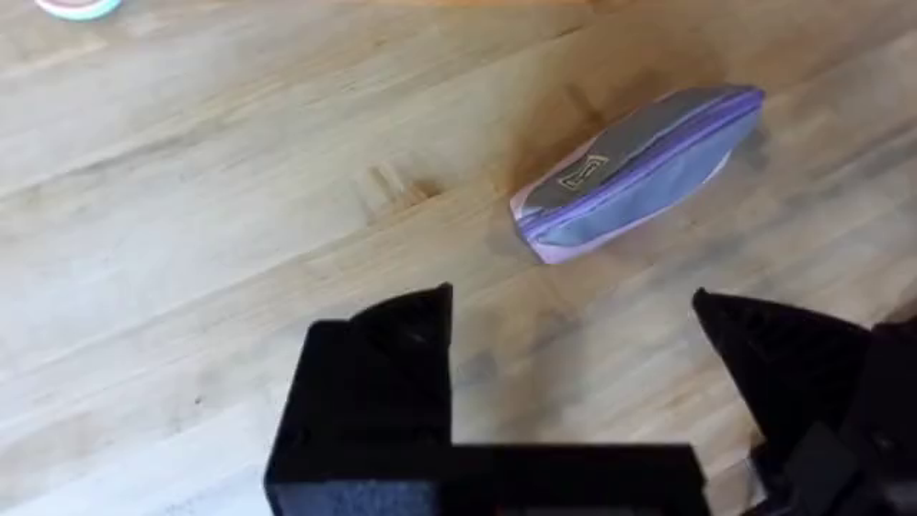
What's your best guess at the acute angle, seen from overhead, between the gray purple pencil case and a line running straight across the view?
30°
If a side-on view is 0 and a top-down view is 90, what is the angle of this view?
80°
